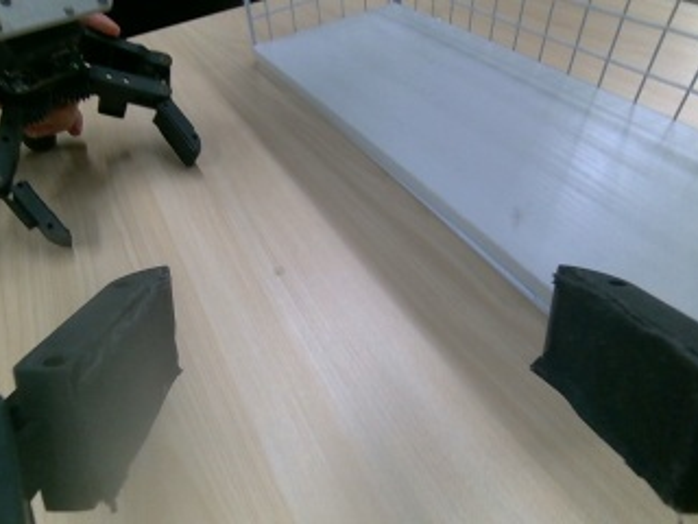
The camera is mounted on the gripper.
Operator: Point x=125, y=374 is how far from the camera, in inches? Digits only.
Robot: 3.0
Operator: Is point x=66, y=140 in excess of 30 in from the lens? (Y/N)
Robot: N
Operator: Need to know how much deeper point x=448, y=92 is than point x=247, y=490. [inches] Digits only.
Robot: 6.4
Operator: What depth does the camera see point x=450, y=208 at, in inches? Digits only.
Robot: 9.9
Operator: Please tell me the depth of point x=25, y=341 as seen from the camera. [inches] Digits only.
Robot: 8.8
